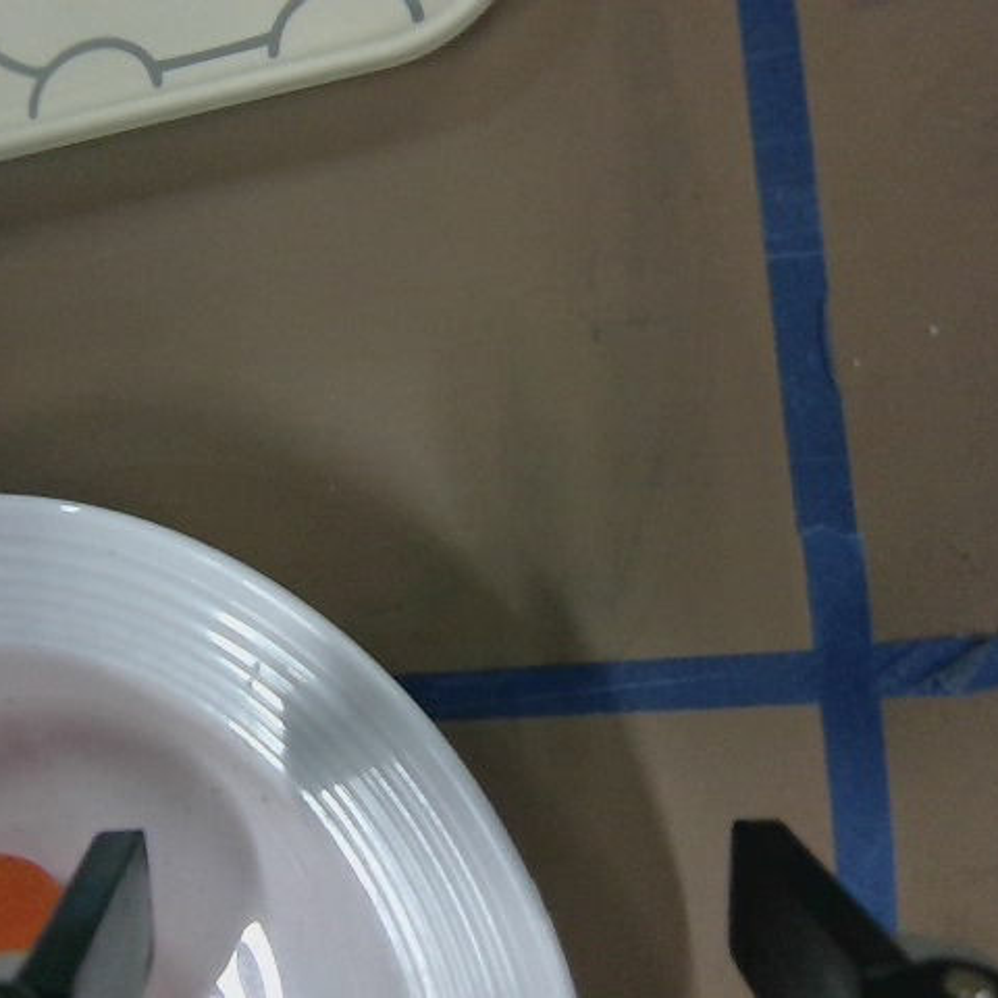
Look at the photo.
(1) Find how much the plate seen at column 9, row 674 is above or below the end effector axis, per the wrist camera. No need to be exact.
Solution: up: 2 centimeters
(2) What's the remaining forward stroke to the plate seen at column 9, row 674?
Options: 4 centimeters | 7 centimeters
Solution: 4 centimeters
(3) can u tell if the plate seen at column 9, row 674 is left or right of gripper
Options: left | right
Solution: left
